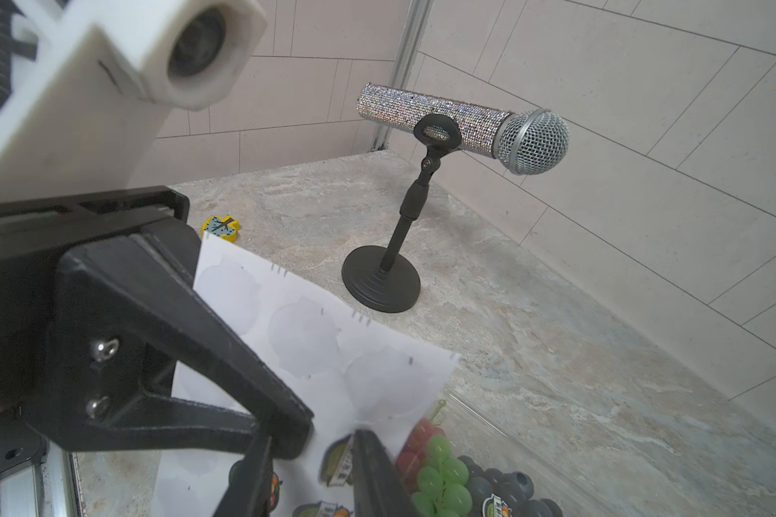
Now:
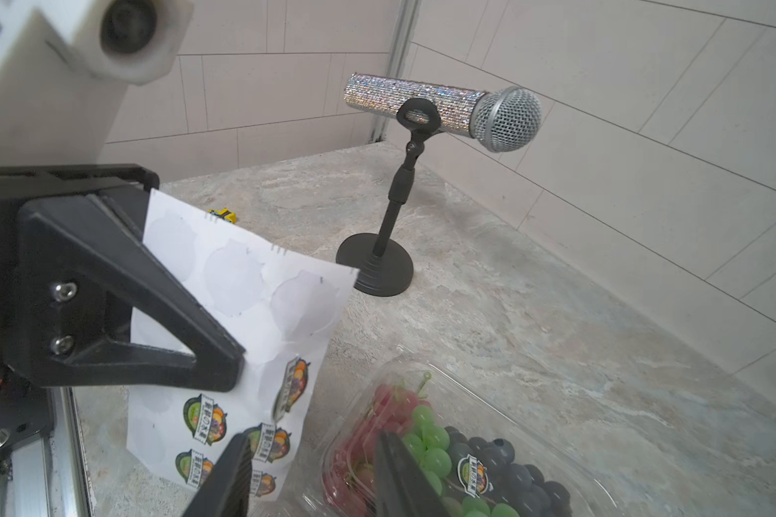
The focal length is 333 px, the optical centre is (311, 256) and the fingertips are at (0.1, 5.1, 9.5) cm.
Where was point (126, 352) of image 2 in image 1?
[168, 409]
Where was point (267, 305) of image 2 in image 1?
[342, 375]
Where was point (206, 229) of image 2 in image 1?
[272, 282]
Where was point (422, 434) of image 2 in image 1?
[439, 467]
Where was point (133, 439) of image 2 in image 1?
[159, 500]
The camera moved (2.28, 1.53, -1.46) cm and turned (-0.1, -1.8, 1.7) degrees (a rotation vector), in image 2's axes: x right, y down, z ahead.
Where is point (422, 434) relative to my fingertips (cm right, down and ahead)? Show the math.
Same point in image 1: (439, 467)
Lens distortion: small
Without the rotation = (439, 467) rotated by (0.1, 1.8, -1.7) degrees = (457, 465)
Shift in x = 457 - 422 = 35 px
Pixels from centre = 457 - 311 = 146 px
Depth = (focal length × move right - pixels from centre × move ahead) / shift = (333 × 2.28 - 146 × (-1.46)) / 35 = (759.24 - (-213.16)) / 35 = 972.4 / 35 = 27.8 cm
Right of the camera ≈ 9.3 cm
Down from the camera ≈ 13.8 cm
From the fingertips = (right, down, depth) - fingertips = (9.3, 13.8, 27.8) - (0.1, 5.1, 9.5) = (9.2, 8.7, 18.3) cm
Would closing now pinch that exact spot? no
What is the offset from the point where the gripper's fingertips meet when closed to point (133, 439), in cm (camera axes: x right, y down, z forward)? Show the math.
Same point in image 1: (159, 500)
Lens distortion: small
Without the rotation = (159, 500) rotated by (0.1, 1.8, -1.7) degrees = (179, 500)
Shift in y = 500 - 439 = 61 px
Pixels from centre = 500 - 256 = 244 px
Depth = (focal length × move down - pixels from centre × move ahead) / shift = (333 × 1.53 - 244 × (-1.46)) / 61 = (509.49 - (-356.24)) / 61 = 865.73 / 61 = 14.2 cm
Right of the camera ≈ -7.6 cm
Down from the camera ≈ 7.2 cm
From the fingertips = (right, down, depth) - fingertips = (-7.6, 7.2, 14.2) - (0.1, 5.1, 9.5) = (-7.7, 2.1, 4.7) cm
Would closing now pinch that exact spot? no
